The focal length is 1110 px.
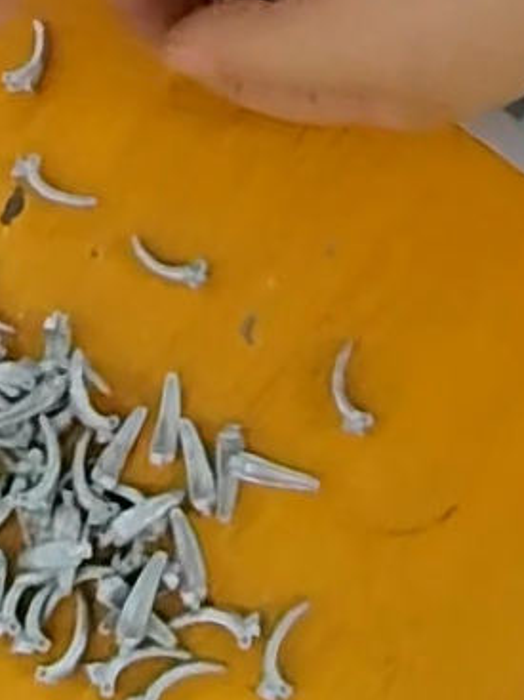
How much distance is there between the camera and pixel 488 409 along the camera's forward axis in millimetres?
249

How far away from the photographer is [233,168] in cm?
26.4

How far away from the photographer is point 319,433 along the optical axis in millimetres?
252

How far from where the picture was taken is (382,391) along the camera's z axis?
0.252m

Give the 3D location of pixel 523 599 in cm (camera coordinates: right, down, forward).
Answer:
(5.6, 5.3, 24.2)

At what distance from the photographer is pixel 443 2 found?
18.9cm

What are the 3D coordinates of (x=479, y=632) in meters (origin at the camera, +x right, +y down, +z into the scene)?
(0.046, 0.059, 0.242)

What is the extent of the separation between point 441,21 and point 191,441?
0.360 ft

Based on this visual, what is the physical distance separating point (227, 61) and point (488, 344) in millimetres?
87

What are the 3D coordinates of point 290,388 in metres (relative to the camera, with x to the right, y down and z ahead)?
(0.007, 0.008, 0.254)

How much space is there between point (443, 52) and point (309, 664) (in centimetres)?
13.1

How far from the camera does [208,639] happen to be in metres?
0.246

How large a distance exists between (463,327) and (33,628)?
0.114 metres

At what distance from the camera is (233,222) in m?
0.262

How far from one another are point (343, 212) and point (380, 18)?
70 millimetres

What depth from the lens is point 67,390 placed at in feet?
0.818

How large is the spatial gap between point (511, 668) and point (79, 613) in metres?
0.092

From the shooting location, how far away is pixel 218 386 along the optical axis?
255 millimetres
